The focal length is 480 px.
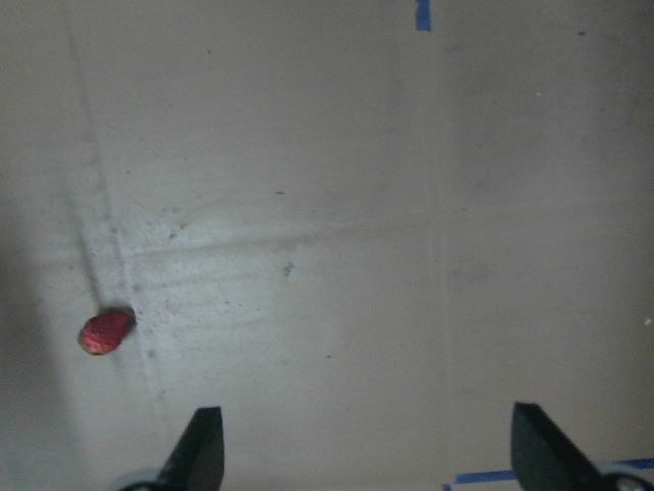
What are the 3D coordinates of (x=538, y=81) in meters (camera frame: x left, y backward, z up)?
(-0.149, -0.338, 0.117)

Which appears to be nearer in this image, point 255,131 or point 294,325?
point 255,131

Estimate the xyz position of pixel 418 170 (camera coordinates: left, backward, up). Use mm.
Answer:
(-67, -355, 56)

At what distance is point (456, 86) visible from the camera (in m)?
0.340

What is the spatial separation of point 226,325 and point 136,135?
0.534 ft

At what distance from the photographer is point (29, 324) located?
15.50 inches

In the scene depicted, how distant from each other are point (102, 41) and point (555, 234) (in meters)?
0.363

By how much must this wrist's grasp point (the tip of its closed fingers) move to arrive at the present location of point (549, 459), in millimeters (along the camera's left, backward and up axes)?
(-44, 40, 3)

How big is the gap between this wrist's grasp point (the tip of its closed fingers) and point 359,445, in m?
0.278

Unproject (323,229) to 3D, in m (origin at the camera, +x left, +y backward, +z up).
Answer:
(0.004, -0.368, 0.012)

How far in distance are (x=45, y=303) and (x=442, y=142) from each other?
1.121ft

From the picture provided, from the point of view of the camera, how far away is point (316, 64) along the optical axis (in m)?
0.339

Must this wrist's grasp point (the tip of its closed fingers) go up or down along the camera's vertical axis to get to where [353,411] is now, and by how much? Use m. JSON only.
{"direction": "down", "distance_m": 0.084}

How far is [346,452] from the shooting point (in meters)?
0.414

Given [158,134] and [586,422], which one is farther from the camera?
[586,422]

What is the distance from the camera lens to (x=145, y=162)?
359mm

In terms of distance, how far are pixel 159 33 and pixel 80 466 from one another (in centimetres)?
37.5

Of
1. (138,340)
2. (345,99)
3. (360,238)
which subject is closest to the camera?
(345,99)

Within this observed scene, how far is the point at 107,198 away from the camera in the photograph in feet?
1.202

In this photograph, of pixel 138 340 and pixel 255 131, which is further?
pixel 138 340

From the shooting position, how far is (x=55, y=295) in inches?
15.23

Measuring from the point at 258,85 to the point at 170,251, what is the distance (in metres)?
0.144

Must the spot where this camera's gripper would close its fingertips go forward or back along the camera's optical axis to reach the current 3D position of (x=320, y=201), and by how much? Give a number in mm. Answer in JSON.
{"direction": "forward", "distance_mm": 202}

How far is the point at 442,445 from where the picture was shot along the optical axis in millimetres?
410

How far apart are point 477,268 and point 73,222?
12.54 inches

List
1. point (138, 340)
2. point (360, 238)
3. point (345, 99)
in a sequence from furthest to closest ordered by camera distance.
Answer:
point (138, 340) → point (360, 238) → point (345, 99)

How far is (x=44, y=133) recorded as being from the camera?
356 millimetres
